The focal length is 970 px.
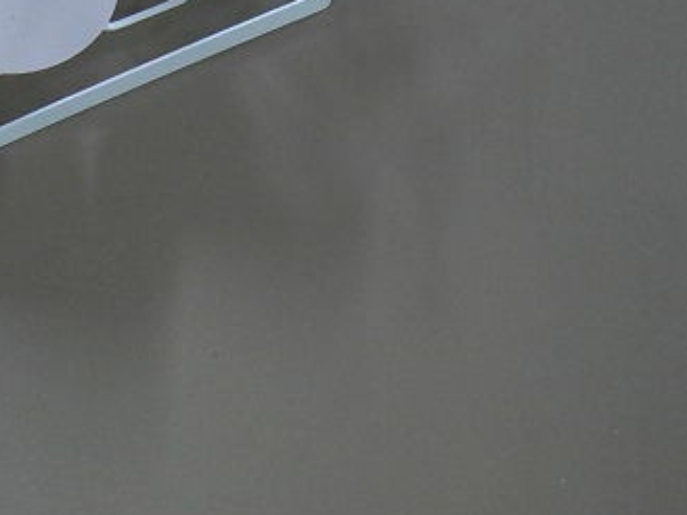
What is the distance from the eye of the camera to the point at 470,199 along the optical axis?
0.426 m

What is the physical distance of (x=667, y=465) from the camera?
0.396m

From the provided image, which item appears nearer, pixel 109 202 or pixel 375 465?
pixel 375 465

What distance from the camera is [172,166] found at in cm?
43.5

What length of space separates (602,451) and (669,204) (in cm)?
11.1

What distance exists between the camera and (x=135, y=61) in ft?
1.463

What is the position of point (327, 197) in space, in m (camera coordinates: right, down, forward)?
(-0.007, -0.026, 0.429)

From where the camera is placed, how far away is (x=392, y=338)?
412 mm

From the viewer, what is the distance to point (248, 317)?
417 millimetres

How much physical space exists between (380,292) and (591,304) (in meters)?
0.090

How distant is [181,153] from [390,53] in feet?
0.338

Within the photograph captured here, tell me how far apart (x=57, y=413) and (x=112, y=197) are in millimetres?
97

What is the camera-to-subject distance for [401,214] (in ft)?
1.397

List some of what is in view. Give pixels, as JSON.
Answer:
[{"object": "white wire rack", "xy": [101, 93]}]

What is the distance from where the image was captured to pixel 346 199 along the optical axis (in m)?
0.428

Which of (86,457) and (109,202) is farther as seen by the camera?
(109,202)

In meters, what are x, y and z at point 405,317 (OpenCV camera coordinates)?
(0.026, 0.026, 0.415)
